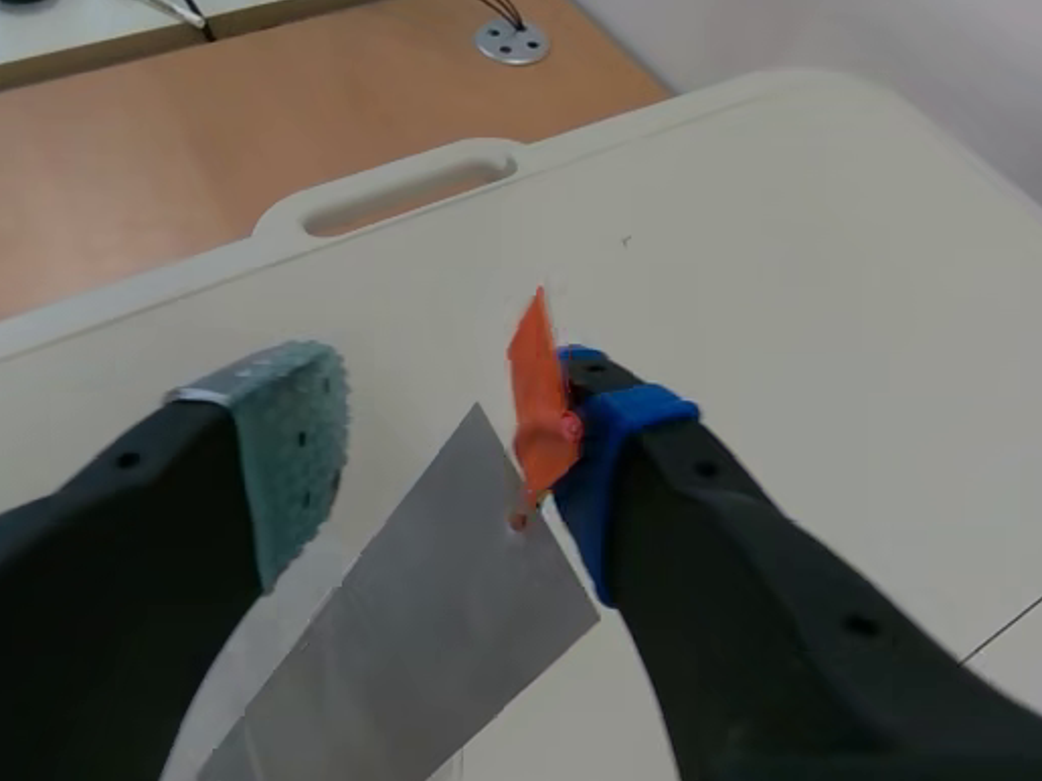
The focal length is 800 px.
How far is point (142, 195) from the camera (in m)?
0.637
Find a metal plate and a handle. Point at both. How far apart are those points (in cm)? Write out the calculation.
Metal plate: pixel (510, 45), depth ≈ 79.5 cm
Handle: pixel (330, 209), depth ≈ 34.9 cm
Difference across the image ≈ 25.9 cm
Depth difference = 79.5 − 34.9 = 44.6 cm
Total distance = √(difference across the image² + depth difference²) = √(25.9² + 44.6²) = 51.6 cm
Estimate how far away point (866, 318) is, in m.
0.337
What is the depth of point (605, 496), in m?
0.089
